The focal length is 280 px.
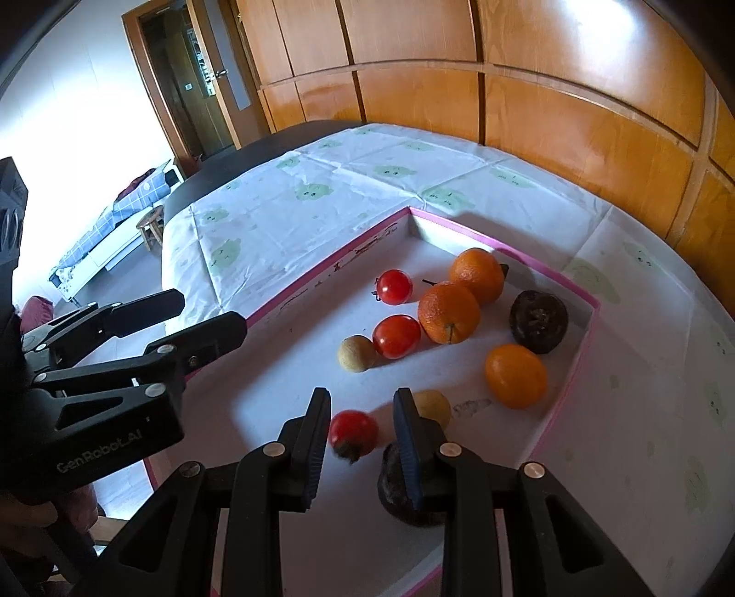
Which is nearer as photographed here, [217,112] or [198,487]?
[198,487]

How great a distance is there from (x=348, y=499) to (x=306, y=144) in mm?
650

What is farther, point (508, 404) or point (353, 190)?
point (353, 190)

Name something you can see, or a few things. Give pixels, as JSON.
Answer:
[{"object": "pink-rimmed tray", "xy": [564, 382]}]

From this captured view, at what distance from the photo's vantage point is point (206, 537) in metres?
0.048

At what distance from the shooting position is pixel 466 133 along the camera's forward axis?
1.408 ft

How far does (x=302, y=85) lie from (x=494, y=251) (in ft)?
3.148

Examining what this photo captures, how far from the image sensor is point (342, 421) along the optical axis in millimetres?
143

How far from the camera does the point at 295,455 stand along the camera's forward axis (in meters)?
0.075

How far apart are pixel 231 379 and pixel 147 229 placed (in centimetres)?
206.0

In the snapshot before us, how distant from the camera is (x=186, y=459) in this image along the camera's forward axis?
156 millimetres

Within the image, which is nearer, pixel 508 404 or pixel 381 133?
pixel 508 404

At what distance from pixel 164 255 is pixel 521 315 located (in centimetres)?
47.2

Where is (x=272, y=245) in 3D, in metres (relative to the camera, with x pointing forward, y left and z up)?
(0.296, 0.099, 0.084)

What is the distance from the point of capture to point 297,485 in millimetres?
66

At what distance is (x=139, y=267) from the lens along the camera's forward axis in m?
1.441

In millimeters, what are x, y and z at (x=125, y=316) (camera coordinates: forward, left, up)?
(123, 139, 3)

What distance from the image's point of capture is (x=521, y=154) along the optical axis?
0.366m
